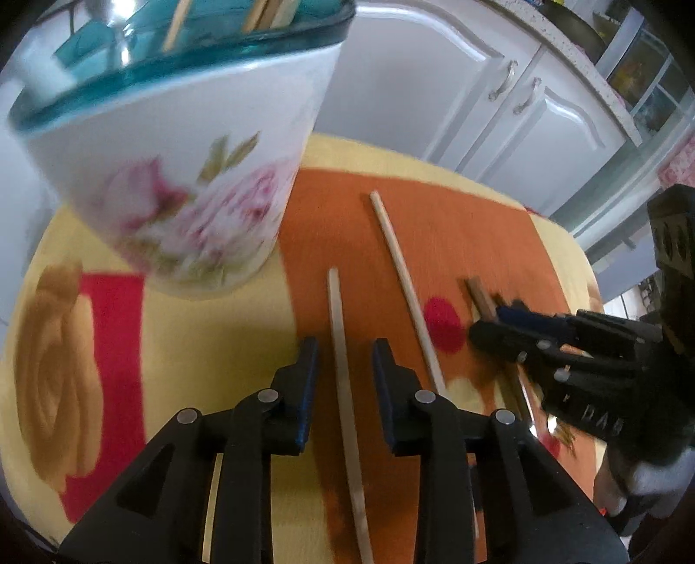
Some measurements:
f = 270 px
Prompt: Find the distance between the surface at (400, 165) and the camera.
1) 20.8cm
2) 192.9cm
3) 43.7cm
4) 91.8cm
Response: 1) 20.8cm

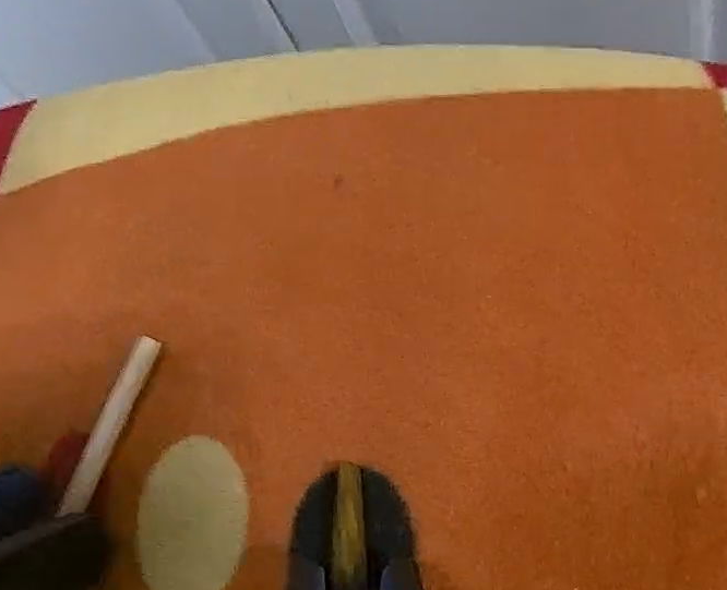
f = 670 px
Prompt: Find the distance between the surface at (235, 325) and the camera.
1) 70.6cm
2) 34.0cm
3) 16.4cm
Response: 3) 16.4cm

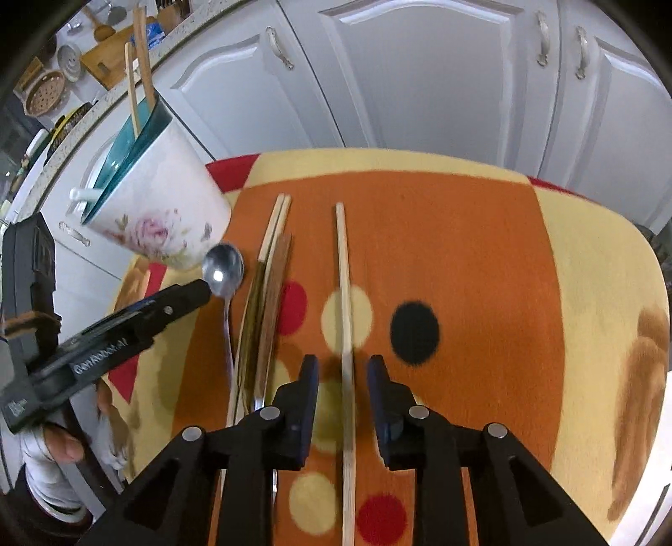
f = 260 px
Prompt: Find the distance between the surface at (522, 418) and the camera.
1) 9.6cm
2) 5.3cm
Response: 1) 9.6cm

